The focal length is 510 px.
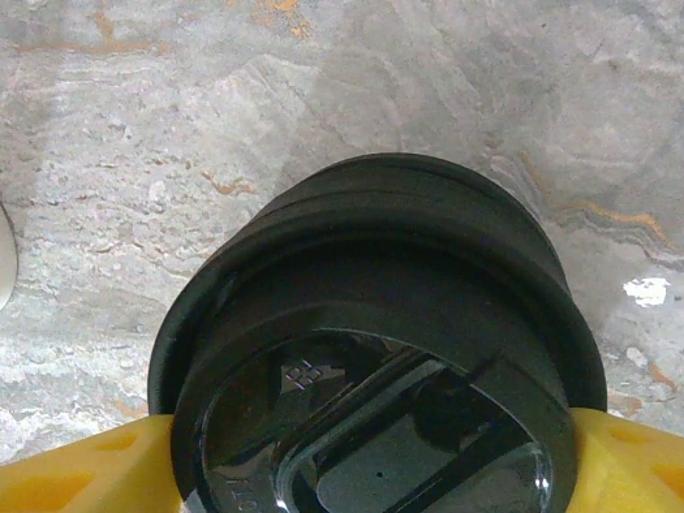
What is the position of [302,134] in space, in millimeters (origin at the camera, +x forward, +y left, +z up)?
(130, 10, 31)

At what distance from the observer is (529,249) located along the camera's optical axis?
89 millimetres

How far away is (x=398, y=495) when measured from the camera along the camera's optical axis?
0.292 feet

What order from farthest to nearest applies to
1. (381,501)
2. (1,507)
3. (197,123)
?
(197,123) > (381,501) > (1,507)

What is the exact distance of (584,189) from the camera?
11.7cm

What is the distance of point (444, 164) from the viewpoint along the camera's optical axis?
0.398ft

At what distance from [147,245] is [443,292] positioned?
4.14 inches

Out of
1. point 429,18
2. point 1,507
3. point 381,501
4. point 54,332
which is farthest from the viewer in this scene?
point 54,332

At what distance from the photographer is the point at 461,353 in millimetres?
72

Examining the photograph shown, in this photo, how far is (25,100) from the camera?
0.489 ft

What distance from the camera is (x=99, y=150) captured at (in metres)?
0.147

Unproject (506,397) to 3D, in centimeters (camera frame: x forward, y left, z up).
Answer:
(7.4, -2.4, -2.1)

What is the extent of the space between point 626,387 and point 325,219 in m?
0.097

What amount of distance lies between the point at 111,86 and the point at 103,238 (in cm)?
4.5

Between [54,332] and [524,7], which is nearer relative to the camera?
[524,7]

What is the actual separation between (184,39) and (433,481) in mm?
118

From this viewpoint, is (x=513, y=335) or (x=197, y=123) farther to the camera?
(x=197, y=123)

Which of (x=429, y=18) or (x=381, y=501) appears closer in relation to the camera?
(x=381, y=501)

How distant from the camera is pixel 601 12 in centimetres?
10.5

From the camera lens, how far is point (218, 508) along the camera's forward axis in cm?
9.6

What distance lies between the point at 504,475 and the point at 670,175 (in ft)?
0.254

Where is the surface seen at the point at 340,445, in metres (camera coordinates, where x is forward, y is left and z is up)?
(0.086, 0.000, -0.032)

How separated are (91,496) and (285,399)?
30mm
